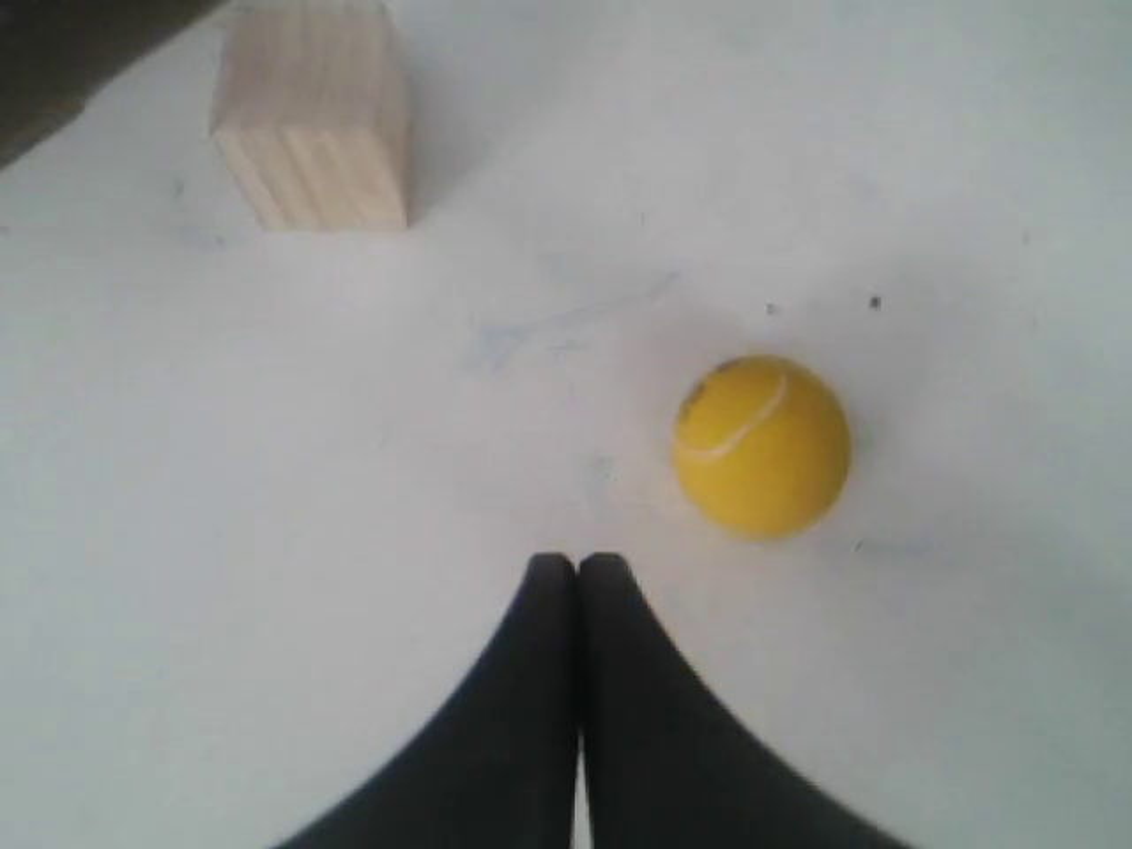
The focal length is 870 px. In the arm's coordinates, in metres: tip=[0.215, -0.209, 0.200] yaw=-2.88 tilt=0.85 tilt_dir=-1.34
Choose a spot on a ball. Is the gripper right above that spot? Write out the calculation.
Ball: pixel (761, 448)
Spot straight below the gripper: (550, 751)
Gap right in the image ≈ 0.065 m
Gap up in the image ≈ 0.083 m
Image right, in the arm's axes = (cos(yaw), sin(yaw)) = (cos(-2.88), sin(-2.88)) = (-0.966, -0.259)
Image up, in the arm's axes = (-sin(yaw), cos(yaw)) = (0.259, -0.966)
Move = gap right × image right + gap up × image up = 0.065 × (-0.966, -0.259) + 0.083 × (0.259, -0.966) = (-0.041, -0.097) m
New position = tip + move = (0.215, -0.209) + (-0.041, -0.097) = (0.174, -0.306) m
Length of the move = √((-0.041)² + (-0.097)²) = 0.105 m
Lined up (within 0.02 m)? 0.105 ≥ 0.02, so no
